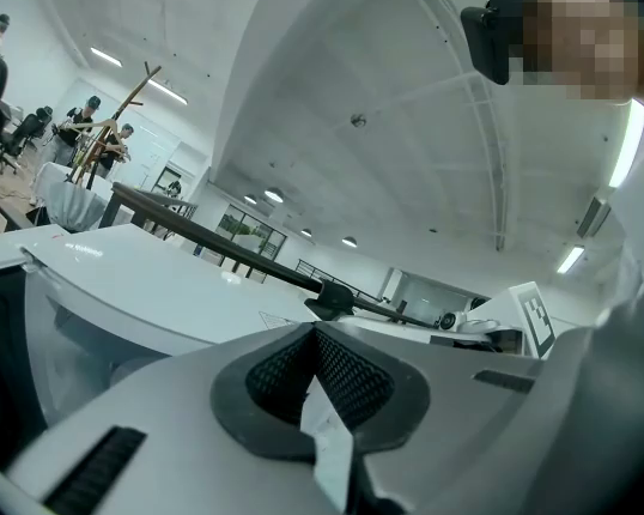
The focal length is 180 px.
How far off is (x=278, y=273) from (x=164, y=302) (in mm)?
826

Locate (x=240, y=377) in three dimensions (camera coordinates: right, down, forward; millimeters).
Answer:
(-30, 46, 58)

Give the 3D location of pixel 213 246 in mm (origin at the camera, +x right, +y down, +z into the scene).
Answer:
(-495, -45, 749)

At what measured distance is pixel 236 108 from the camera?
1.463 m

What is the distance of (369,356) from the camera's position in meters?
0.077

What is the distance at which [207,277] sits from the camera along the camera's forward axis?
10.77 inches

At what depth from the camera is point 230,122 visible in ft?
5.849

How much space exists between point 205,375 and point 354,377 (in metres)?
0.067

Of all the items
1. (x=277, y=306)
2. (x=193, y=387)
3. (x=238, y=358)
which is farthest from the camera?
(x=277, y=306)

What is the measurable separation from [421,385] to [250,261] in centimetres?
88.2

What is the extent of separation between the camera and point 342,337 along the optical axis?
0.097 m

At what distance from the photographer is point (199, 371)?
0.056m

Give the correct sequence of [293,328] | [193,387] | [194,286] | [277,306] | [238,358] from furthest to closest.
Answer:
[277,306] → [194,286] → [293,328] → [238,358] → [193,387]

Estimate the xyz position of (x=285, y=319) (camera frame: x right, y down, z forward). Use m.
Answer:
(-0.058, 0.102, 0.289)

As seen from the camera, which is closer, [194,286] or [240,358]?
[240,358]

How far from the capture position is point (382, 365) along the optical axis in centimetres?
6.9

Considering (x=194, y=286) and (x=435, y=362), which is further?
(x=194, y=286)

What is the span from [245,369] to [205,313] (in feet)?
0.482

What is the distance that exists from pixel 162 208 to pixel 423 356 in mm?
929

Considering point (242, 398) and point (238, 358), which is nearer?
point (242, 398)

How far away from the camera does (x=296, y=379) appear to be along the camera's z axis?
98 mm

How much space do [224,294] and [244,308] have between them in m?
0.040

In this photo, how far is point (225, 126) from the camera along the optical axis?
1887 millimetres
